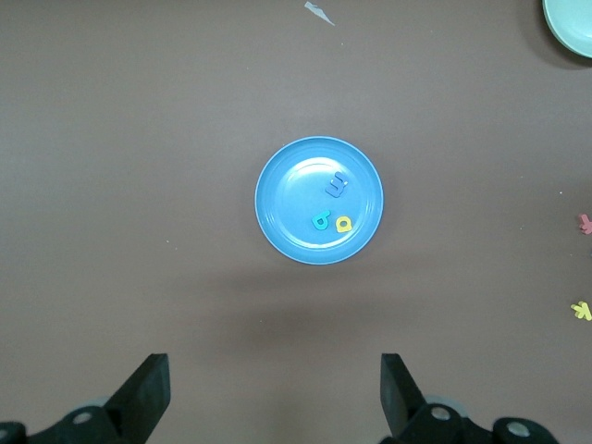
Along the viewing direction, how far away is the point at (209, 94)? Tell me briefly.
It's about 0.554 meters away.

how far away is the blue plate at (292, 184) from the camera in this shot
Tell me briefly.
0.565 meters from the camera.

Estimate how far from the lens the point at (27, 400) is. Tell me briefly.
0.612 meters or so.

